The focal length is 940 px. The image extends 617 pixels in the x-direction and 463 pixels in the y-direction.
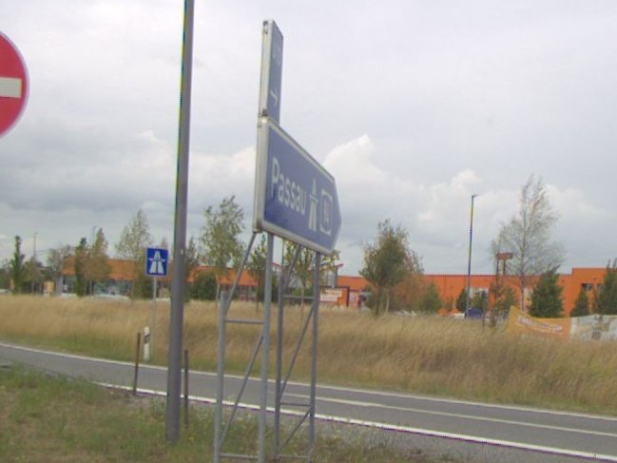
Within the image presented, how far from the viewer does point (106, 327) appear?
38455 millimetres

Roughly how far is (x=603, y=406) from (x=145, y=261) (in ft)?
51.9

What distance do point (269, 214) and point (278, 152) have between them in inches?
17.6

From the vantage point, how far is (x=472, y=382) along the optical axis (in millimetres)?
22067

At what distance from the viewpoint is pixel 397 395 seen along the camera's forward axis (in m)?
17.1

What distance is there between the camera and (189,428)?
1065 cm

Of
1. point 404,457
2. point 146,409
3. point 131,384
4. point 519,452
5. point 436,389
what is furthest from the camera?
point 436,389

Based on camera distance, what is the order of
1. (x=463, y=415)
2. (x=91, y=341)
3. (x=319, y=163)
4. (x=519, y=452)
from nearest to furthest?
(x=319, y=163)
(x=519, y=452)
(x=463, y=415)
(x=91, y=341)

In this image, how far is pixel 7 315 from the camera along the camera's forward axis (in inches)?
2024

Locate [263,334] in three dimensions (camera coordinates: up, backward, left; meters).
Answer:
(-3.44, -32.57, 1.52)

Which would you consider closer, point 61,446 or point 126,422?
point 61,446

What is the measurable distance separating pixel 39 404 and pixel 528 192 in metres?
38.5

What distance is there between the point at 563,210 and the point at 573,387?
28166mm

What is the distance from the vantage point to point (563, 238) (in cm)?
4723

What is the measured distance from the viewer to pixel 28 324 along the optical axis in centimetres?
4555

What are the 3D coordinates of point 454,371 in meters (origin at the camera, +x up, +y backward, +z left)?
(-3.27, -22.64, -3.57)

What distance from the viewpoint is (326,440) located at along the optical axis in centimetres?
1046

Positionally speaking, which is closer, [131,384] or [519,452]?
[519,452]

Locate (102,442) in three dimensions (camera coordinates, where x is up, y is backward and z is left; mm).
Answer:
(-2129, -9786, 2152)

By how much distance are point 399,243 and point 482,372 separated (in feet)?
82.7

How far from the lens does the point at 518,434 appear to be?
11481 millimetres

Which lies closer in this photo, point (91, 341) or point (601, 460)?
point (601, 460)

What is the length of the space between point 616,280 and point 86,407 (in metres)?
43.5
